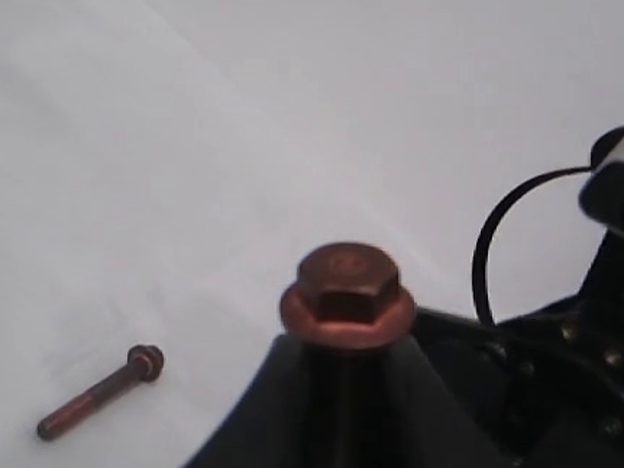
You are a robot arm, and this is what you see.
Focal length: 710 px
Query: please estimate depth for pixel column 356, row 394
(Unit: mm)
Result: 99 mm from the camera.
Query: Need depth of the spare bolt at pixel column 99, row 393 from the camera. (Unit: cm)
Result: 34.1 cm from the camera.
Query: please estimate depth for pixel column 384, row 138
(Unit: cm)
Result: That's 67.2 cm.
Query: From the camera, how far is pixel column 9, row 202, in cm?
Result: 40.3 cm from the camera.
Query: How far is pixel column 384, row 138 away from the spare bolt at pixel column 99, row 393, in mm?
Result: Estimated: 405 mm.
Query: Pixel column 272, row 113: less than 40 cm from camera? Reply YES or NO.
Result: NO
